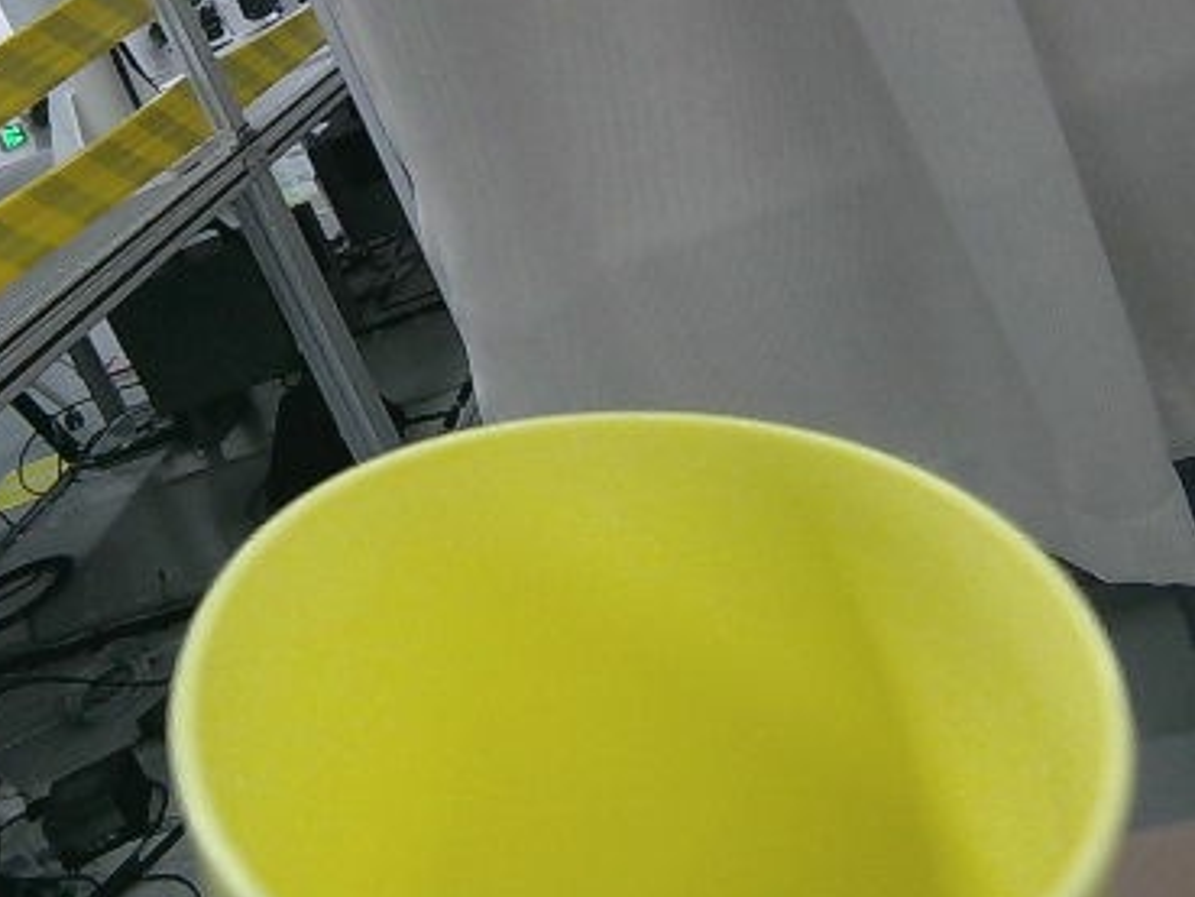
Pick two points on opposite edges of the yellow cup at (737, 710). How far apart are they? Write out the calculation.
Real span ≈ 7.3 cm
Edges: (173, 710), (1125, 710)
Apparent span = 1125 - 173 = 952 px
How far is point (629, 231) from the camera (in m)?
0.906
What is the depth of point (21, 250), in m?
1.665
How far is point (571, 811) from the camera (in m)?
0.160
